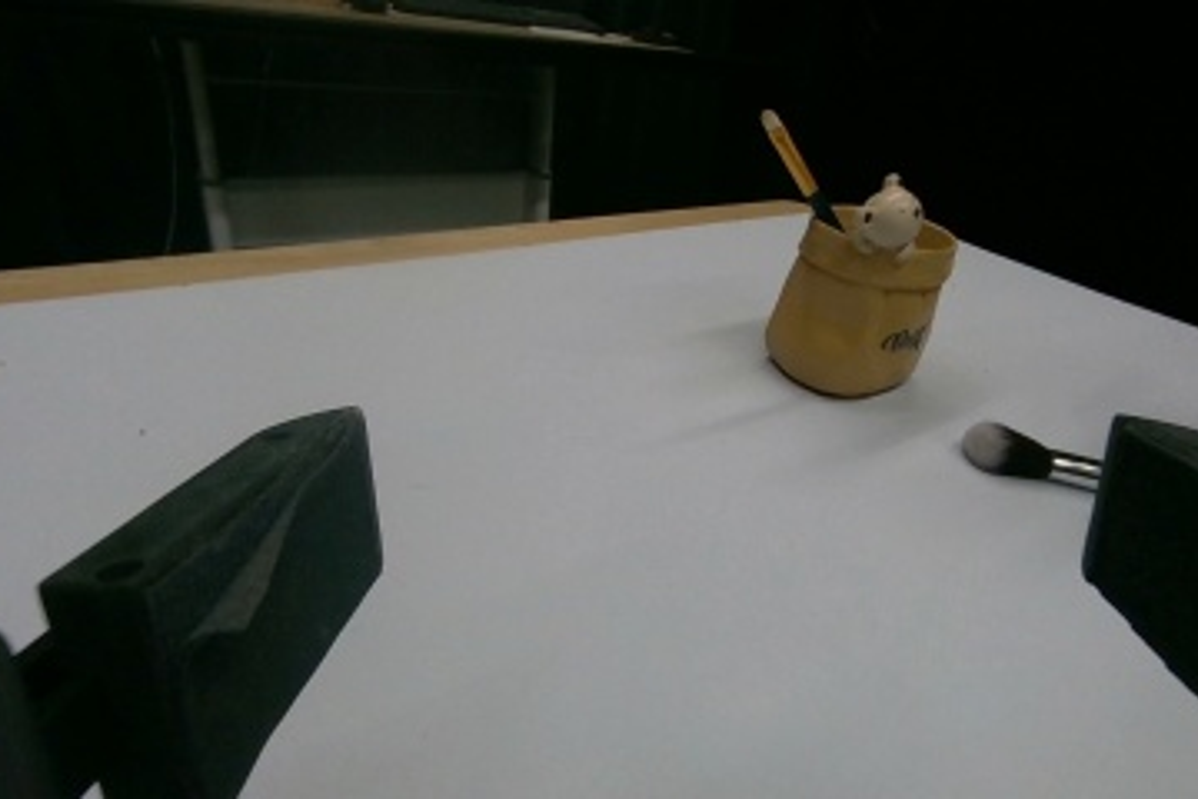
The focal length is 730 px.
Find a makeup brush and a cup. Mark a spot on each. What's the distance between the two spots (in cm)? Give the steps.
Makeup brush: at (1003, 451), depth ≈ 31.6 cm
Cup: at (856, 304), depth ≈ 33.5 cm
Gap across the image ≈ 8.9 cm
Depth gap = 33.5 - 31.6 = 1.9 cm
Total distance = √(gap across the image² + depth gap²) = √(8.9² + 1.9²) = 9.1 cm
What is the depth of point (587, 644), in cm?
20.8
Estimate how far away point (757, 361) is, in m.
0.39
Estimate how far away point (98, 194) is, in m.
1.37
